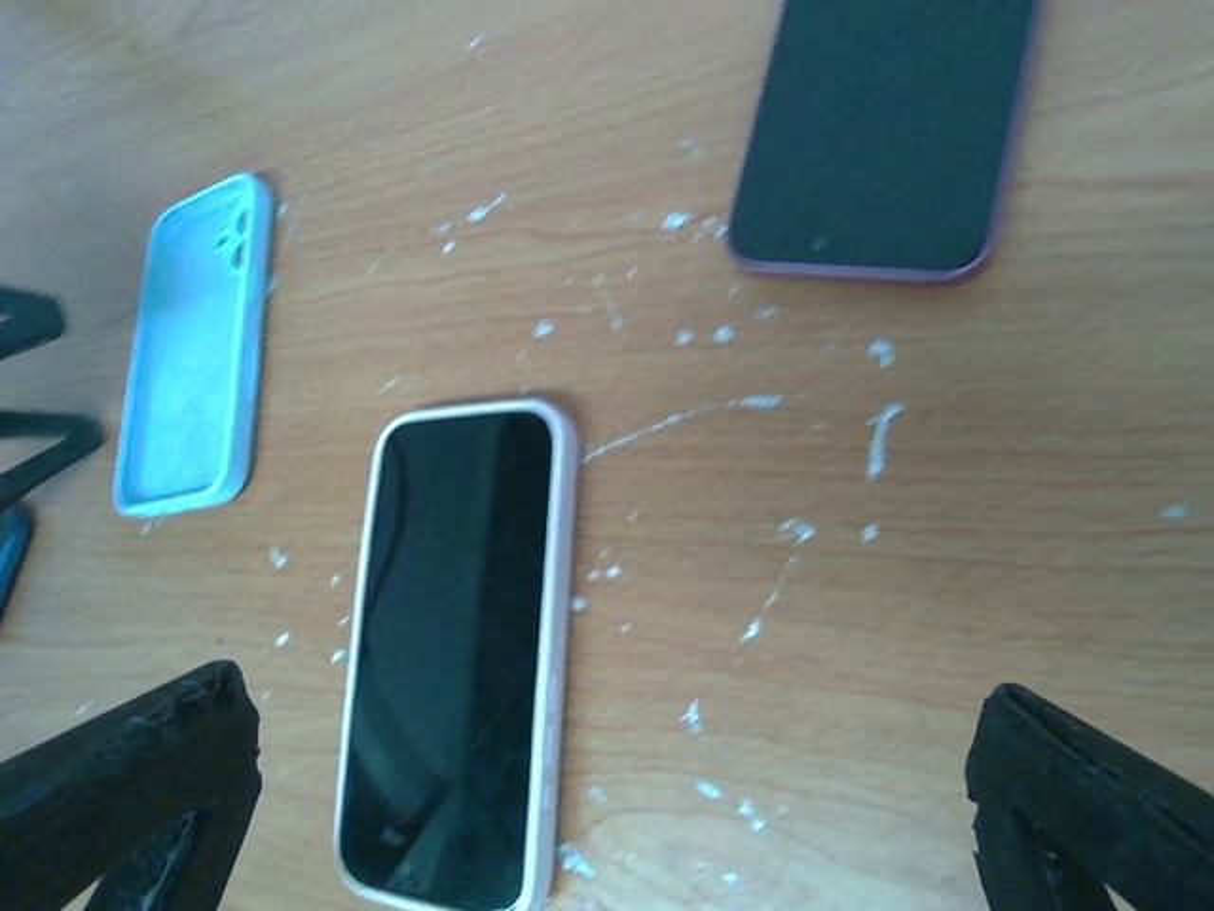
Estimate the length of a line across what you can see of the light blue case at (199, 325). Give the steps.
True size ≈ 15.3 cm
Edges: (178, 512), (216, 185)
Size in pixels = sqrt((216 - 178)^2 + (512 - 185)^2) = 329 px
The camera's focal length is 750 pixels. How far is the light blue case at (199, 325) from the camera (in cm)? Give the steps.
Depth = focal length * true size / size in pixels = 750 * 15.3 / 329 = 34.9 cm
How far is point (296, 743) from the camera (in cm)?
26.3
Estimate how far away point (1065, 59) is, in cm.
19.2
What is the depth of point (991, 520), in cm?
17.8
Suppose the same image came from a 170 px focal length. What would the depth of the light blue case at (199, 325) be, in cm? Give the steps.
Depth = focal length * true size / size in pixels = 170 * 15.3 / 329 = 7.9 cm
